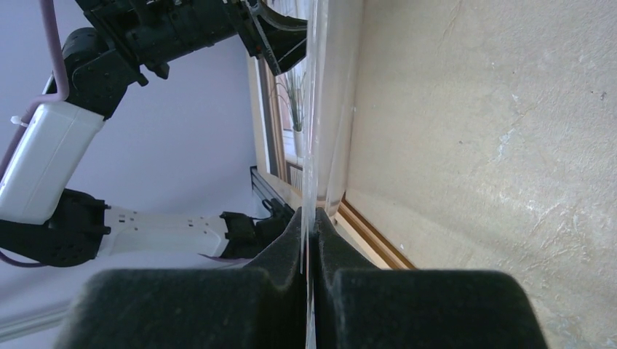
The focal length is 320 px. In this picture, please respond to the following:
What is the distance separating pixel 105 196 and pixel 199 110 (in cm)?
30.6

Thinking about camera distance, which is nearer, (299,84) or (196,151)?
(299,84)

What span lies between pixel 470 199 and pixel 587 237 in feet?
0.258

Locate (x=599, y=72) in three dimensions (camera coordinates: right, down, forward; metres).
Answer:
(0.147, -0.056, 0.161)

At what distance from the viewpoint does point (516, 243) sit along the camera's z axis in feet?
0.721

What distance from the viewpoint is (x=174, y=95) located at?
0.748 metres

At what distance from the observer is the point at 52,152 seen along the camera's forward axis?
1.127ft

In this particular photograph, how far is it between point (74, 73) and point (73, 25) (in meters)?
0.465

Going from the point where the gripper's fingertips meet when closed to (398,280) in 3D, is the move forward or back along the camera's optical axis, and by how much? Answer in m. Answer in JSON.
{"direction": "back", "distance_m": 0.116}

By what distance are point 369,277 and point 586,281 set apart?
22.1cm

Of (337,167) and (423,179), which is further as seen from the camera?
(337,167)

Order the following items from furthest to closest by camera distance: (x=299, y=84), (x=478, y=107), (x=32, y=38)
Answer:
(x=32, y=38) > (x=299, y=84) > (x=478, y=107)

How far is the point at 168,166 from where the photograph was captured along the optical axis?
2.617 ft

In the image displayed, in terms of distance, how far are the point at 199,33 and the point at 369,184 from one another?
0.803ft

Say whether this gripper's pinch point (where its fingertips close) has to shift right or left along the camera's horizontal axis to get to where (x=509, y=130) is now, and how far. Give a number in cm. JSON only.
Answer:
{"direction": "right", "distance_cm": 13.2}

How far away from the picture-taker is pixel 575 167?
178mm

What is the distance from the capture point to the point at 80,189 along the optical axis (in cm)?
72.5

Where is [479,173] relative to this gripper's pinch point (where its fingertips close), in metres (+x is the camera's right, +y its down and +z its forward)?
(0.126, -0.020, 0.087)

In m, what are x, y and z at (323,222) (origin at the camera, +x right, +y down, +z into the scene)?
(0.003, 0.016, 0.117)

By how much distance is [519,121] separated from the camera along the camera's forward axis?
20.2 cm

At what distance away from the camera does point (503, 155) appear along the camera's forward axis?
216mm

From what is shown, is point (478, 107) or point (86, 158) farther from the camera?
point (86, 158)

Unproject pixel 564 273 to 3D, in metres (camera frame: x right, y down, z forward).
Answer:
(0.156, 0.058, 0.194)

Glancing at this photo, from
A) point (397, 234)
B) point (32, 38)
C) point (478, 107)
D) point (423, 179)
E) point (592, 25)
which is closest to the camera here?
point (592, 25)

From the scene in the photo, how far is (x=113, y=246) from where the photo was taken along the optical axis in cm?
46.5

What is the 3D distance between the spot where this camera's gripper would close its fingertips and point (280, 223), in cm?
50.9
